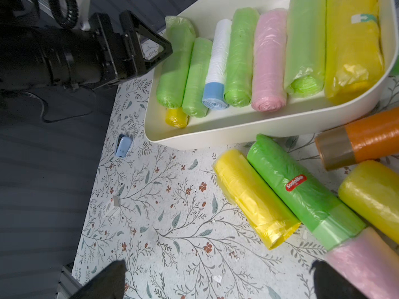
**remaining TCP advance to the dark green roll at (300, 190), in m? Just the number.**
0.115

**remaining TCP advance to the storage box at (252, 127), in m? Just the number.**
0.166

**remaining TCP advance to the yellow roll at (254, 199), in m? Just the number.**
0.130

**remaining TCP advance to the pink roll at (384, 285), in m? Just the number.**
0.035

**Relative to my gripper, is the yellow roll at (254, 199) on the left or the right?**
right

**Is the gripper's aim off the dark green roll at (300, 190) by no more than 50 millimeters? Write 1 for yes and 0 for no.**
0

